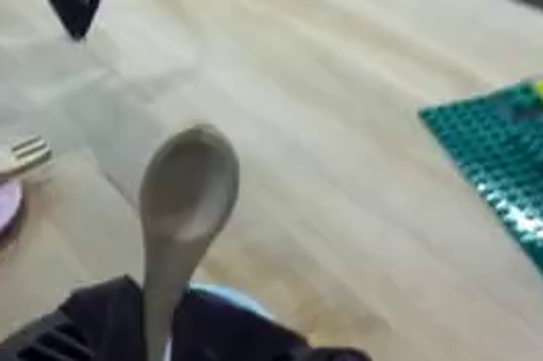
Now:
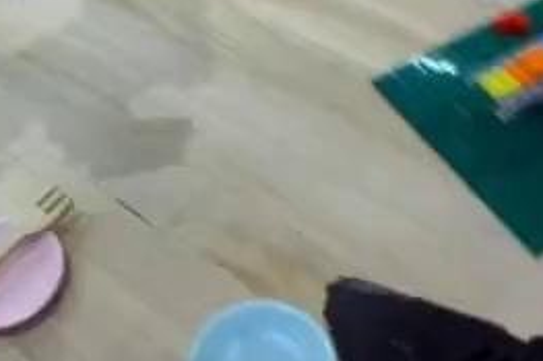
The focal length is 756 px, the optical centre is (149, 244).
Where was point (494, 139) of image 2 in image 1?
out of view
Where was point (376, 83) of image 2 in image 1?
[423, 114]
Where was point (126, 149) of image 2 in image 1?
[129, 127]
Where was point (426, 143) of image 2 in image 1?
[466, 178]
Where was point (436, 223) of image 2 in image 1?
[457, 257]
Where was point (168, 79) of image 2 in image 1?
[197, 75]
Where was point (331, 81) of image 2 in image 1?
[373, 104]
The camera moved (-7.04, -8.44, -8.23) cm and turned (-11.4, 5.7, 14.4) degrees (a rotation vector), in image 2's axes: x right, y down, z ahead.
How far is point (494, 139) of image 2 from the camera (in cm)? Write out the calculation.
Same point in image 1: out of view, so can't triangulate
Estimated depth ≈ 46.2 cm
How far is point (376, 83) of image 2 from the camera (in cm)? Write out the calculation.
Same point in image 1: (423, 114)
Lens distortion: small
With the camera's turn undone = (423, 114) rotated by (11.4, -5.7, -14.4) degrees = (295, -100)
Parallax in y = -100 − 83 = -183 px
Pixels from centre = -100 − 244 = -344 px
Depth = (focal length × move down − pixels from centre × move ahead) ÷ parallax = (756 × (-8.44) − (-344) × (-8.23)) ÷ (-183) = (-6380.64 − 2831.12) ÷ (-183) = -9211.76 ÷ (-183) = 50.3 cm
